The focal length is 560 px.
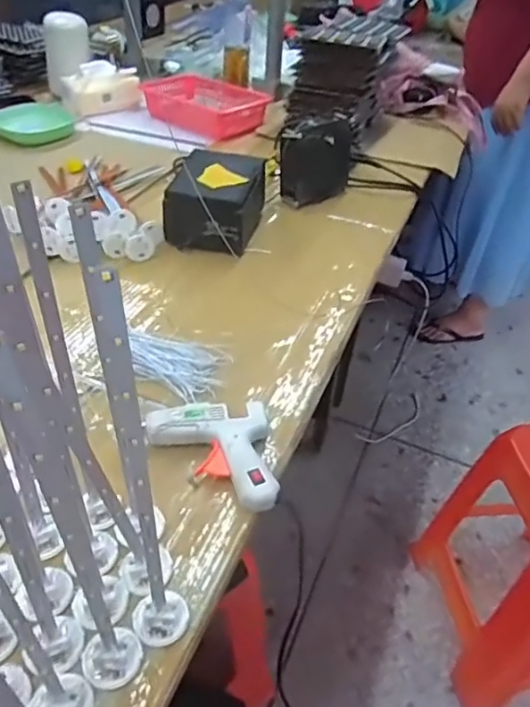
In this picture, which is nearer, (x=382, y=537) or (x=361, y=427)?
(x=382, y=537)

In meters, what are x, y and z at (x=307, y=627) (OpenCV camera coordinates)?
(0.093, 0.603, 1.239)

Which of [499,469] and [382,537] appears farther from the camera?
[382,537]

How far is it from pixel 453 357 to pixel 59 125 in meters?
1.405

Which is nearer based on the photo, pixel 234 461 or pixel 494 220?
pixel 234 461

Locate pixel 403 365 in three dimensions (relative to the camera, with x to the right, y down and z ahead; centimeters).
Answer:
(45.9, 4.0, 186.7)

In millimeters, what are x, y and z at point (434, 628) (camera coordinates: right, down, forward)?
(356, 580, 1189)

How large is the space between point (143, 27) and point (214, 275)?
1396 mm

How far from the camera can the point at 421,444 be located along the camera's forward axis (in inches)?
62.84

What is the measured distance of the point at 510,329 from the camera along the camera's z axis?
2083 mm

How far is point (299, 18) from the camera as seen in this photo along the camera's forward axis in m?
2.076

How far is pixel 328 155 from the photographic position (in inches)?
36.83

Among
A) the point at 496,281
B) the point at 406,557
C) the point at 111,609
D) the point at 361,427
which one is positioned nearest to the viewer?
the point at 111,609

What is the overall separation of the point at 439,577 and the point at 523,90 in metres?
1.167

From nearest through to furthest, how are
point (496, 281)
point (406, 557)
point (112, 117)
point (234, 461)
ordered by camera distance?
1. point (234, 461)
2. point (112, 117)
3. point (406, 557)
4. point (496, 281)

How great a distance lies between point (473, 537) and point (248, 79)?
1269 mm

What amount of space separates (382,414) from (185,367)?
3.964ft

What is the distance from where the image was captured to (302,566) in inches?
51.71

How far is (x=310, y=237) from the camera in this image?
0.848 metres

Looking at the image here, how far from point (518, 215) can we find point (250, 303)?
1.272 m

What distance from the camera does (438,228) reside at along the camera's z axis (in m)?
1.738

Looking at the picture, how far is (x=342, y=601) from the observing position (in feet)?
4.164

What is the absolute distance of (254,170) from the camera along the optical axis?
2.689 ft
